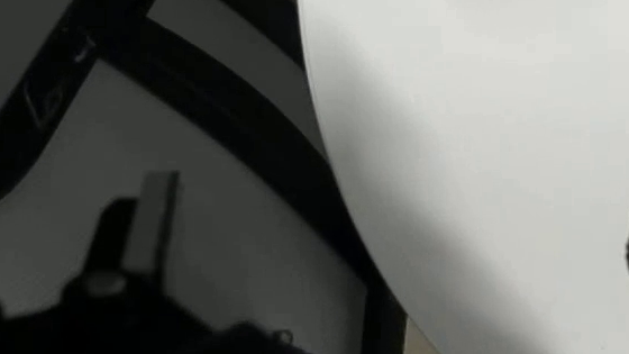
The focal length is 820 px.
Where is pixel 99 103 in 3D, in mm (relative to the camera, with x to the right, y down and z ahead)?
(-159, -54, 595)

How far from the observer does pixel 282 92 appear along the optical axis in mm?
771

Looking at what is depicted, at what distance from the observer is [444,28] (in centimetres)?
37.1

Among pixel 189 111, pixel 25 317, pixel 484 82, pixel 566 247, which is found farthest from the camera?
pixel 189 111

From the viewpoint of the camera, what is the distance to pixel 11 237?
45.7 cm

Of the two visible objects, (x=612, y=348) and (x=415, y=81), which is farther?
(x=612, y=348)

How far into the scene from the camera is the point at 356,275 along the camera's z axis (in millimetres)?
708

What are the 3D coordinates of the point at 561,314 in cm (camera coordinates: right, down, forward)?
(13.9, 7.7, 49.1)

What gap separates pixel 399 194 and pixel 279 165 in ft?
0.881

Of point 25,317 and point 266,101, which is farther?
point 266,101

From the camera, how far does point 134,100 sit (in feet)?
2.072

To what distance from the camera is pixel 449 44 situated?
37.6 centimetres

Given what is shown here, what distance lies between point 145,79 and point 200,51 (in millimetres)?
73

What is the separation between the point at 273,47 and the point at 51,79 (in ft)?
0.998

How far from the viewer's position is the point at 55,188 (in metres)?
0.504

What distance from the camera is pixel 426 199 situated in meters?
0.446

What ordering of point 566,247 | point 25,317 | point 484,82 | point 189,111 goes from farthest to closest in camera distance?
1. point 189,111
2. point 566,247
3. point 484,82
4. point 25,317

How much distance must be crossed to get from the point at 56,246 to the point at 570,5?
307 mm

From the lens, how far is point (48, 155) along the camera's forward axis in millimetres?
518

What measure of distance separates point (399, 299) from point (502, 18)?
0.204 meters

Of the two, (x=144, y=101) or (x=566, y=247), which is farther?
(x=144, y=101)

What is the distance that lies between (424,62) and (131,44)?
12.97 inches

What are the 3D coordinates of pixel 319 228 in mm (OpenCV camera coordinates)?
(3, 43, 706)
